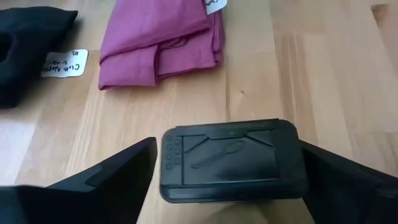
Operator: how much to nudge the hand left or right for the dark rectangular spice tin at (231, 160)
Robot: 2 millimetres to the right
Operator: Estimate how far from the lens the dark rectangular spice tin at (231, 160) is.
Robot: 79 millimetres
